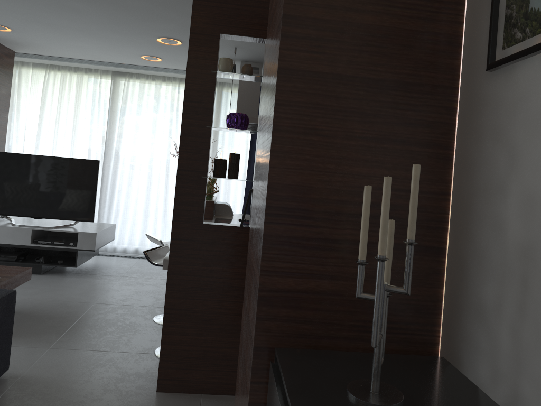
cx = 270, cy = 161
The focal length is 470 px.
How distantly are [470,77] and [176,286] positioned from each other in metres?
2.12

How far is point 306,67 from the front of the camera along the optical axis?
3.52 ft

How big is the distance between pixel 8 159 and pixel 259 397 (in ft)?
16.7

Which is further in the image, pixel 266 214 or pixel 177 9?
pixel 177 9

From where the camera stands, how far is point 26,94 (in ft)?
21.4

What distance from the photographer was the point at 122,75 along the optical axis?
261 inches

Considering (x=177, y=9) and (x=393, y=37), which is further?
(x=177, y=9)

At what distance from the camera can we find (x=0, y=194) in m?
5.17

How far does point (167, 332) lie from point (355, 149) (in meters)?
2.05

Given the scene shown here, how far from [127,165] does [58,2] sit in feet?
10.3

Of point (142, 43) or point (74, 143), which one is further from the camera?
point (74, 143)

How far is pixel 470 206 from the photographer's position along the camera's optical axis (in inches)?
39.8

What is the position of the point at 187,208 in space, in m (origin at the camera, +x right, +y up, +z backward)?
(-0.48, -0.27, -2.71)

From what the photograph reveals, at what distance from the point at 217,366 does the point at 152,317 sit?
4.73 ft

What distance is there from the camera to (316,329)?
3.49ft

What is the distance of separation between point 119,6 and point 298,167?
3.28 meters

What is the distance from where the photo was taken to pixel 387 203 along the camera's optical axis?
31.6 inches

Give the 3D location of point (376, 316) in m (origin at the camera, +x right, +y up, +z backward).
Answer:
(0.18, -0.27, -0.80)

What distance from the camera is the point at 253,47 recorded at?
4672 mm

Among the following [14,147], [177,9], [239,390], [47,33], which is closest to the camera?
[239,390]

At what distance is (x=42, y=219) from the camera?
5.73 m

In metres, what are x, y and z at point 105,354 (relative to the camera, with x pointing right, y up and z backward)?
(-1.10, -1.30, -3.13)

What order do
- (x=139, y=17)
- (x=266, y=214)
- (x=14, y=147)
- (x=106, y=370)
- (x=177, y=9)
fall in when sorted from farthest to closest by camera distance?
(x=14, y=147) → (x=139, y=17) → (x=177, y=9) → (x=106, y=370) → (x=266, y=214)
